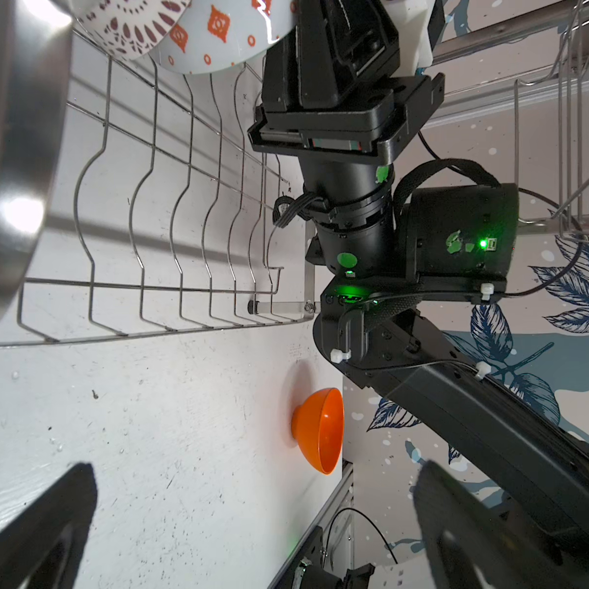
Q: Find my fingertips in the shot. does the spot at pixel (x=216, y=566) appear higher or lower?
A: Lower
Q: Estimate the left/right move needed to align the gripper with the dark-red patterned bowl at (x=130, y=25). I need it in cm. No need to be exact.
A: Left by 5 cm
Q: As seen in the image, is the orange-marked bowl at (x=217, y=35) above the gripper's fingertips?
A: Yes
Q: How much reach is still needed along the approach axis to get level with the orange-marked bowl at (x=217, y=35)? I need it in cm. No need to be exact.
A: 13 cm
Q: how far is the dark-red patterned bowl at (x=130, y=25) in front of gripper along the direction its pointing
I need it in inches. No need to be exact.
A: 4 in
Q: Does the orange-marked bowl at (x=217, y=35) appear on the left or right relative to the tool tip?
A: Left
